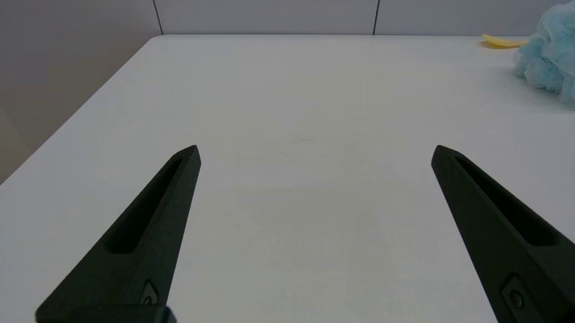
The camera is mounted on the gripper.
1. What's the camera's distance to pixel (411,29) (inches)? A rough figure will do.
24
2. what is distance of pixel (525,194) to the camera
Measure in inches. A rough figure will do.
10
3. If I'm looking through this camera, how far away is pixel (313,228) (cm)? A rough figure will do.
25
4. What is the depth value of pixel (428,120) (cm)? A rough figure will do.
37
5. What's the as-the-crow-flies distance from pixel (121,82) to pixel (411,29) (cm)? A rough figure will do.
54
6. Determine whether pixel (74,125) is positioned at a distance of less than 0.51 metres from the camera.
Yes
